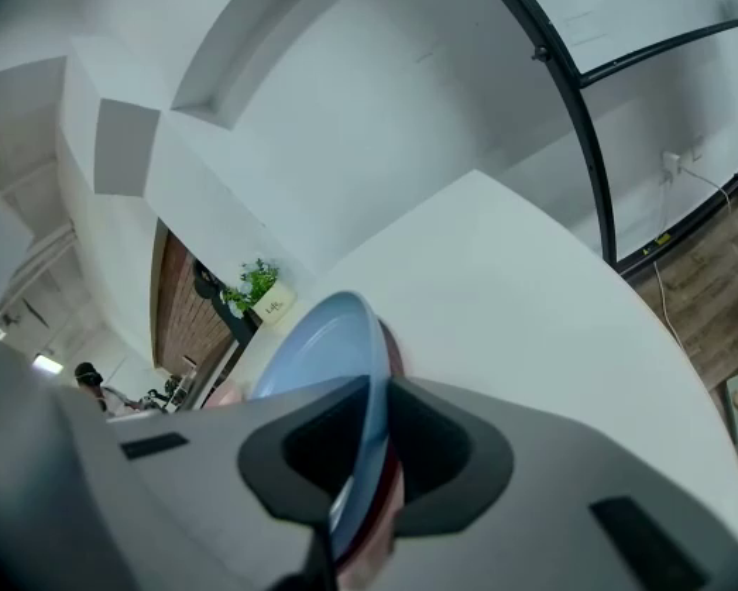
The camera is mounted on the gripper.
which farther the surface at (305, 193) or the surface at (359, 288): The surface at (305, 193)
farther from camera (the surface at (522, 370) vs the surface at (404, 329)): The surface at (404, 329)
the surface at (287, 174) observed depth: 624 mm
